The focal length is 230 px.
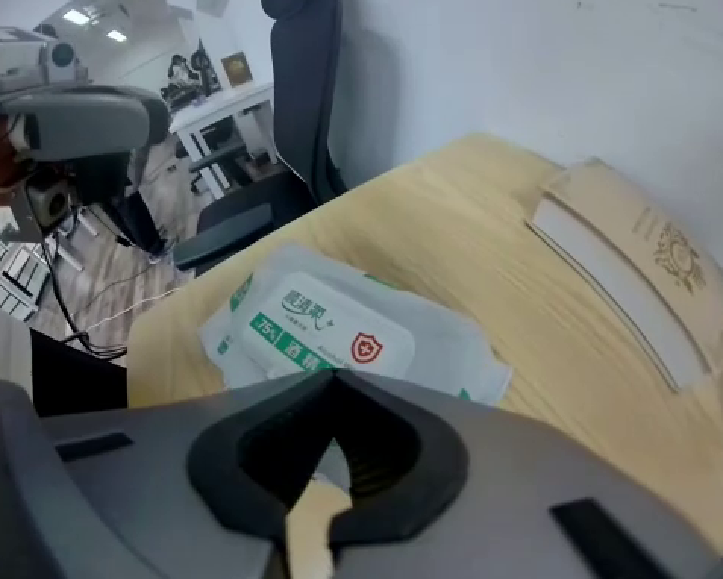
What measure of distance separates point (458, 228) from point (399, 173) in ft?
0.398

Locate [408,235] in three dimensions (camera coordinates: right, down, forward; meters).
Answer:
(0.048, -0.054, 0.225)

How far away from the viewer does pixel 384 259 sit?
21.4 cm

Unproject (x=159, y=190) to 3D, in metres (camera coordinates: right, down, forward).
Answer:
(-2.641, -1.245, 2.166)

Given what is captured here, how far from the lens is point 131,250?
158.0 cm

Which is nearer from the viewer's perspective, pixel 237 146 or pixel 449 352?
pixel 449 352

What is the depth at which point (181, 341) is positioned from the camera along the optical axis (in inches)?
7.68

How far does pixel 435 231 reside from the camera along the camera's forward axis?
0.223m

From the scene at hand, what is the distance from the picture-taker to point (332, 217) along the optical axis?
25.6 cm

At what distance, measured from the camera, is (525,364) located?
0.488 feet

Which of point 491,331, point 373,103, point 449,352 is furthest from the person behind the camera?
point 373,103

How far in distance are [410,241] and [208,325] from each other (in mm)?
198

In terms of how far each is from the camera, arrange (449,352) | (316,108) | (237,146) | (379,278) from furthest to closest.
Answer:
1. (237,146)
2. (316,108)
3. (379,278)
4. (449,352)

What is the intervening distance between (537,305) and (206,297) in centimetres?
31.8

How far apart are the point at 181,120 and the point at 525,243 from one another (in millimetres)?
1564

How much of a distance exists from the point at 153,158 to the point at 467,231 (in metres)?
4.912

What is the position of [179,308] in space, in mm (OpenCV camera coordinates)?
(-206, 27, 217)

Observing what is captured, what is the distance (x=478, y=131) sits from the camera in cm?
32.6

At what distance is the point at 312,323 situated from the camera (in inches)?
5.13

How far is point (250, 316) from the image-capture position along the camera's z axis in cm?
13.7

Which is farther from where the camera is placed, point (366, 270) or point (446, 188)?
point (446, 188)

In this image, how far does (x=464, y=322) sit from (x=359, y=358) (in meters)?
0.068

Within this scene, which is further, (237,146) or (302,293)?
(237,146)
